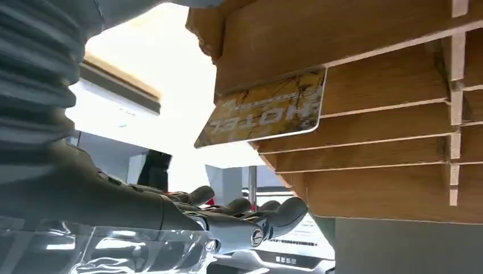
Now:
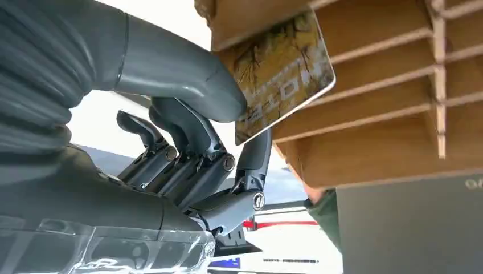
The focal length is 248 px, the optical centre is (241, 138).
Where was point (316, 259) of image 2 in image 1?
[314, 242]
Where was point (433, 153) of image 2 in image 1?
[444, 200]
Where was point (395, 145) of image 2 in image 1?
[406, 185]
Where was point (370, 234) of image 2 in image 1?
[370, 251]
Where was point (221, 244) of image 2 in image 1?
hidden
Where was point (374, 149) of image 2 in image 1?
[383, 186]
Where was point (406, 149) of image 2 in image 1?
[417, 191]
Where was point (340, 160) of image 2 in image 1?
[347, 191]
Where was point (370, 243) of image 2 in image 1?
[369, 260]
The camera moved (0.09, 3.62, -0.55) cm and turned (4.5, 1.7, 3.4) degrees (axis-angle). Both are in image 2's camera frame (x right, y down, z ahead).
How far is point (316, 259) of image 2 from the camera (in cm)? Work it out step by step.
Match in image 1: (314, 242)
Lens distortion: small
With the camera's turn undone = (314, 242) rotated by (-4.5, -1.7, -3.4) degrees = (315, 260)
Parallax in x = 315 - 316 = -1 px, too small to triangulate
Estimated depth ~ 678.5 cm
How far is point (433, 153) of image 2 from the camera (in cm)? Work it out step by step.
Match in image 1: (444, 200)
Lens distortion: small
With the camera's turn undone = (444, 200) rotated by (-4.5, -1.7, -3.4) degrees = (440, 207)
Parallax in y = 207 - 153 = 54 px
Pixels from centre = 207 - 138 = 69 px
Depth = (focal length * move down - pixels from centre * move ahead) / parallax = (248 * 3.62 - 69 * (-0.55)) / 54 = (897.76 - (-37.95)) / 54 = 935.71 / 54 = 17.3 cm
